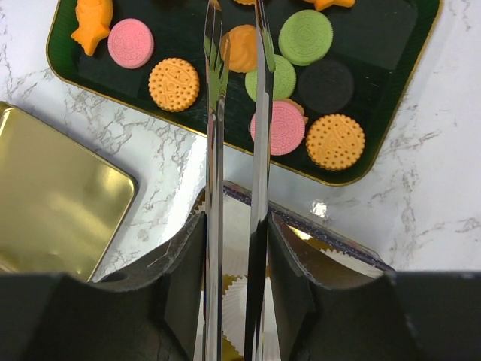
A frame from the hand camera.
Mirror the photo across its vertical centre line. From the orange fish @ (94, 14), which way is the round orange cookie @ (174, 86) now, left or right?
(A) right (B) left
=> B
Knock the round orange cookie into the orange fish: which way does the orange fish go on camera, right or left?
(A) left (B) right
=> A
